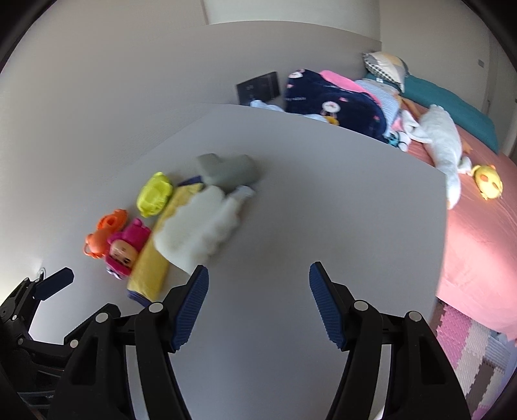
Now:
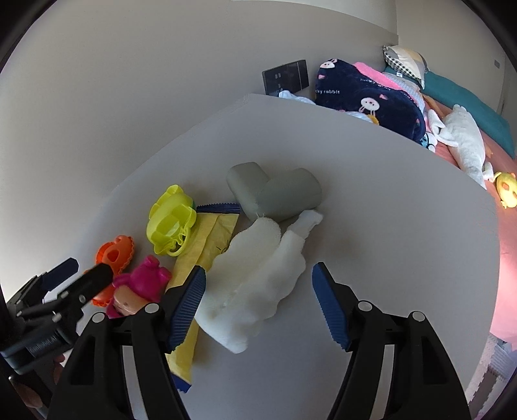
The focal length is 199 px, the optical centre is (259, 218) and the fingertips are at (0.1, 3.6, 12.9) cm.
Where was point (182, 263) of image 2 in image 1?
[160, 218]
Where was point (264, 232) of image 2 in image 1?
[212, 195]
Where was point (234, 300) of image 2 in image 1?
[190, 239]
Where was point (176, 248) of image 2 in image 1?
[156, 210]
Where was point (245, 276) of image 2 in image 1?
[198, 223]
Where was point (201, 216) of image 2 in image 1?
[175, 189]
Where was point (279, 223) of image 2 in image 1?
[226, 192]
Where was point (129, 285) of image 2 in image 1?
[122, 238]
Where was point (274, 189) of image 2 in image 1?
[222, 168]
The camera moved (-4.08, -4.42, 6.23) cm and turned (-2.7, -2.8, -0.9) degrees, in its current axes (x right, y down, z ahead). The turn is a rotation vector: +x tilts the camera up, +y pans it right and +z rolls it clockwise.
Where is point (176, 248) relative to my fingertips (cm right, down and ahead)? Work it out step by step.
In image 1: (156, 210)
Lens distortion: noticeable, but triangulation still works here
Corrected for the turn = (156, 210) rotated by (2.7, 2.8, 0.9) degrees = (168, 199)
Parallax in y = 199 - 248 = -49 px
Pixels from centre = 199 - 218 = -19 px
Depth = (focal length * move down - pixels from centre * move ahead) / parallax = (199 * (-4.42) - (-19) * 6.23) / (-49) = (-879.58 - (-118.37)) / (-49) = -761.21 / (-49) = 15.5 cm
Right of the camera ≈ -6.9 cm
Down from the camera ≈ 2.6 cm
From the fingertips = (right, down, depth) - fingertips = (-6.9, 2.6, 15.5) - (0.1, 3.6, 12.9) = (-7.0, -1.0, 2.6) cm
Is that point where the fingertips would close? no
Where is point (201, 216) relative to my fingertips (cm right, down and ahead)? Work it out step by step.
In image 1: (175, 189)
Lens distortion: too large to triangulate
Depth by eye ≈ 15.7 cm
Right of the camera = (x - centre x) * depth / focal length = (201 - 259) * 15.7 / 199 = -4.6 cm
Down from the camera = (y - centre y) * depth / focal length = (216 - 218) * 15.7 / 199 = -0.2 cm
From the fingertips = (right, down, depth) - fingertips = (-4.6, -0.2, 15.7) - (0.1, 3.6, 12.9) = (-4.7, -3.8, 2.8) cm
Is that point where the fingertips would close? no
